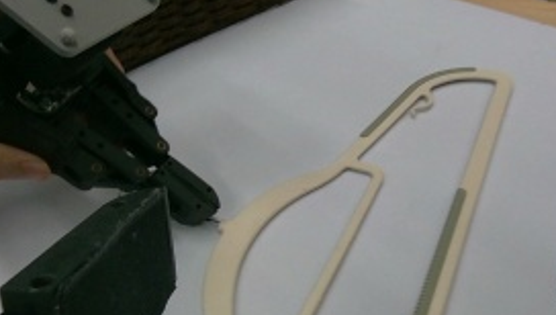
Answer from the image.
Which is the more distant of the spot at (469,185) and the spot at (477,74)?
spot at (477,74)

Could you estimate how far the spot at (107,144) is from the camera in centimetres? Round it. Number only.
25

How far is it from the spot at (499,93) over to the spot at (469,185) in centimetres? Round it. Number only.
10

What depth would a depth sensor at the camera report for the spot at (121,3) in centimetres? Round it. Number only.
21

